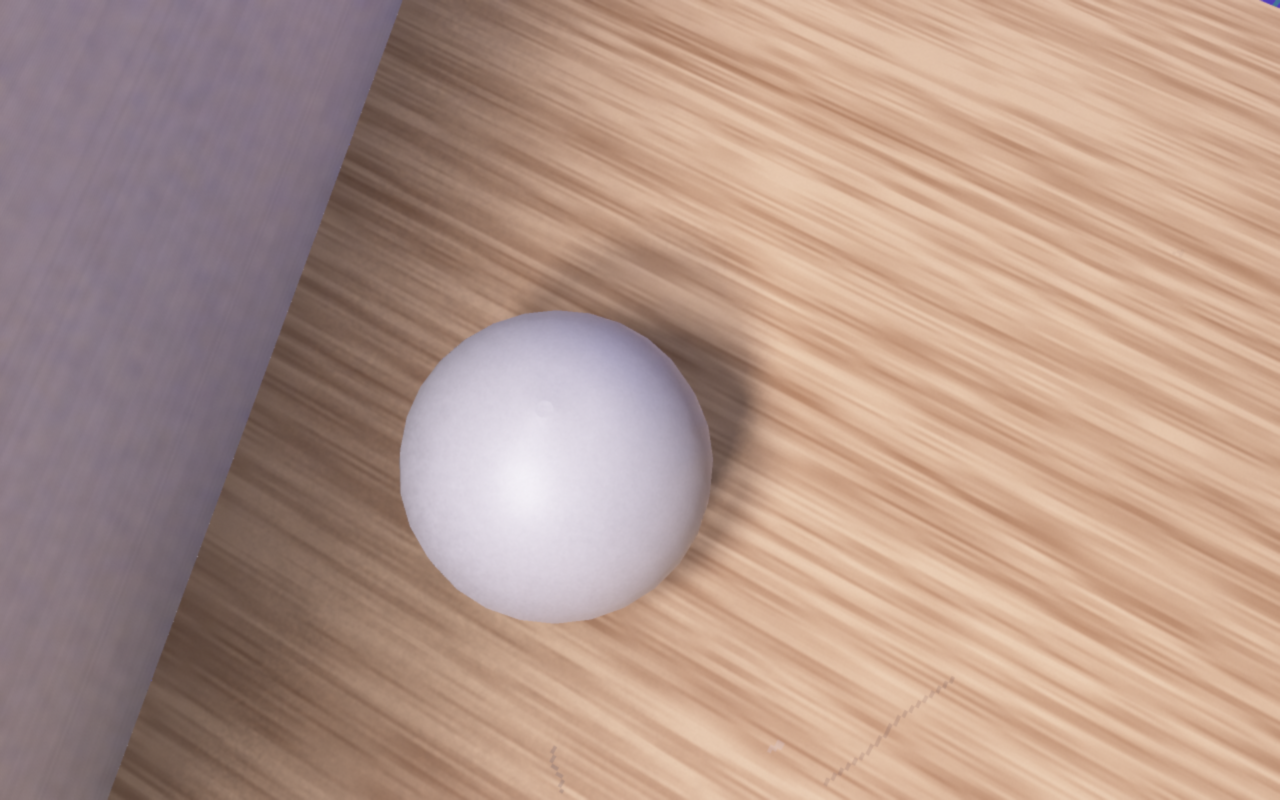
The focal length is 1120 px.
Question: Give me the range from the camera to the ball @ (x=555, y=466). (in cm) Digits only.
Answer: 17.8

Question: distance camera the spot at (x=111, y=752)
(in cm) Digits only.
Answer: 21.0

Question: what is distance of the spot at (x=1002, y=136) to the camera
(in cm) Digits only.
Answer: 26.5

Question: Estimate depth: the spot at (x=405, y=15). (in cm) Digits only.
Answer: 28.0

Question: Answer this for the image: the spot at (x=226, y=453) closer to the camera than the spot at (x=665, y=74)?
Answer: yes

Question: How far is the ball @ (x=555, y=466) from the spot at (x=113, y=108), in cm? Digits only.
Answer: 8.7

